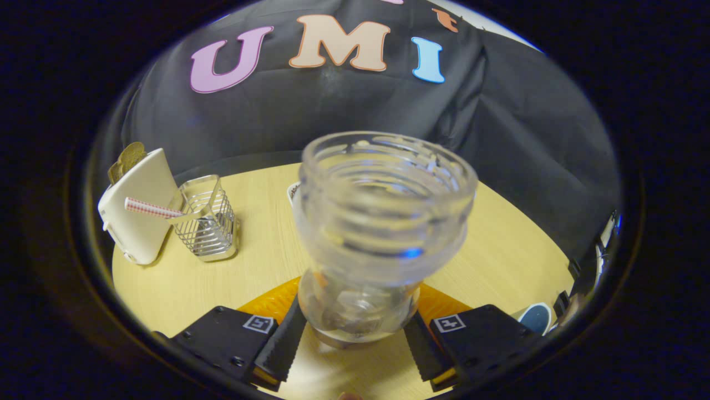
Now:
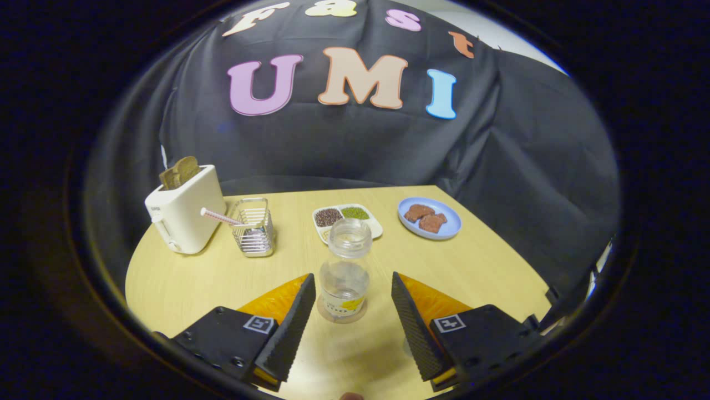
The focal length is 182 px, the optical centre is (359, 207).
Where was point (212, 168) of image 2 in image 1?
[158, 152]
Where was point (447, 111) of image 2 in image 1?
[435, 76]
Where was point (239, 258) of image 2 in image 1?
[195, 264]
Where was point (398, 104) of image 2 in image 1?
[381, 67]
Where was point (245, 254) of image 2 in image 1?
[201, 258]
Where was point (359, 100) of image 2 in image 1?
[337, 62]
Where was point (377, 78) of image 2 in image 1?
[357, 42]
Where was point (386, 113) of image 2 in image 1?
[368, 75]
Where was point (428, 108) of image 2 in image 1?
[415, 71]
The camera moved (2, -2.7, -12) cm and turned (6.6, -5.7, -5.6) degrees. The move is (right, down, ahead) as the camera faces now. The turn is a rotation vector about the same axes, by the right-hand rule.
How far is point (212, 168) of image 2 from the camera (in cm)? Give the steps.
Same point in image 1: (158, 152)
Lens distortion: too large to triangulate
Depth ≈ 32.7 cm
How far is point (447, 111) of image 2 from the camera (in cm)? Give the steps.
Same point in image 1: (435, 76)
Lens distortion: too large to triangulate
Depth ≈ 69.7 cm
